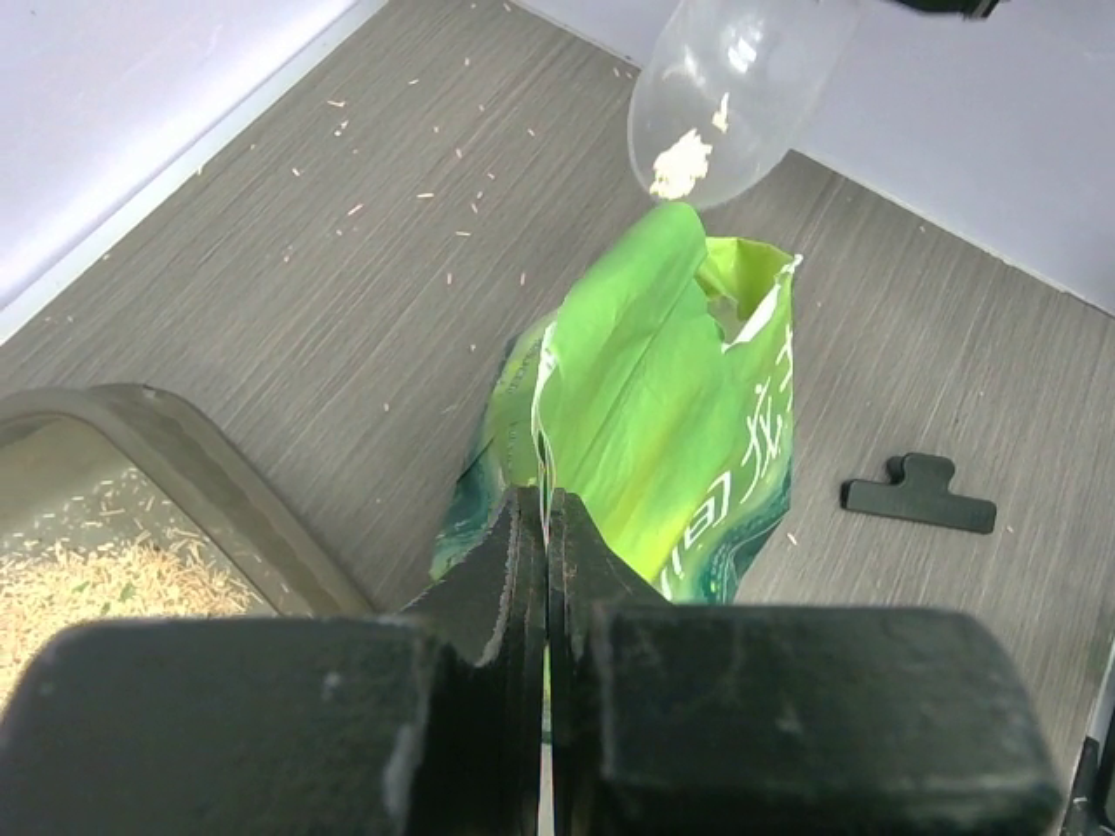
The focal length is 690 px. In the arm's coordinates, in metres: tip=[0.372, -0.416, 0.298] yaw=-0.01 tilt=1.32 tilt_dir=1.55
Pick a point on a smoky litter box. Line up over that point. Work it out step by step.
Smoky litter box: at (136, 514)
Spot straight below the gripper: (521, 654)
Error right in the picture ≈ -0.231 m
Error up in the picture ≈ 0.075 m
Picture right, in the arm's axes = (cos(yaw), sin(yaw)) = (cos(-0.01), sin(-0.01)) = (1.000, -0.010)
Picture up, in the arm's axes = (-sin(yaw), cos(yaw)) = (0.010, 1.000)
Move = error right * picture right + error up * picture up = -0.231 * (1.000, -0.010) + 0.075 * (0.010, 1.000) = (-0.230, 0.077) m
New position = tip + move = (0.372, -0.416) + (-0.230, 0.077) = (0.142, -0.339) m
Distance to move = sqrt((-0.230)^2 + 0.077^2) = 0.243 m
Already lined up (within 0.02 m)? 0.243 >= 0.02, so no
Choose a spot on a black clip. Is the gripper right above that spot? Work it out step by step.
Black clip: at (915, 497)
Spot straight below the gripper: (521, 654)
Error right in the picture ≈ 0.254 m
Error up in the picture ≈ 0.097 m
Picture right, in the arm's axes = (cos(yaw), sin(yaw)) = (cos(-0.01), sin(-0.01)) = (1.000, -0.010)
Picture up, in the arm's axes = (-sin(yaw), cos(yaw)) = (0.010, 1.000)
Move = error right * picture right + error up * picture up = 0.254 * (1.000, -0.010) + 0.097 * (0.010, 1.000) = (0.255, 0.094) m
New position = tip + move = (0.372, -0.416) + (0.255, 0.094) = (0.627, -0.322) m
Distance to move = sqrt(0.255^2 + 0.094^2) = 0.272 m
Lined up (within 0.02 m)? 0.272 >= 0.02, so no
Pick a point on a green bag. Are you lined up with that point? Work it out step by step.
Green bag: at (640, 401)
Spot straight below the gripper: (521, 654)
Error right in the picture ≈ 0.027 m
Error up in the picture ≈ 0.036 m
Picture right, in the arm's axes = (cos(yaw), sin(yaw)) = (cos(-0.01), sin(-0.01)) = (1.000, -0.010)
Picture up, in the arm's axes = (-sin(yaw), cos(yaw)) = (0.010, 1.000)
Move = error right * picture right + error up * picture up = 0.027 * (1.000, -0.010) + 0.036 * (0.010, 1.000) = (0.027, 0.036) m
New position = tip + move = (0.372, -0.416) + (0.027, 0.036) = (0.399, -0.380) m
Distance to move = sqrt(0.027^2 + 0.036^2) = 0.045 m
Lined up (within 0.02 m)? 0.045 >= 0.02, so no
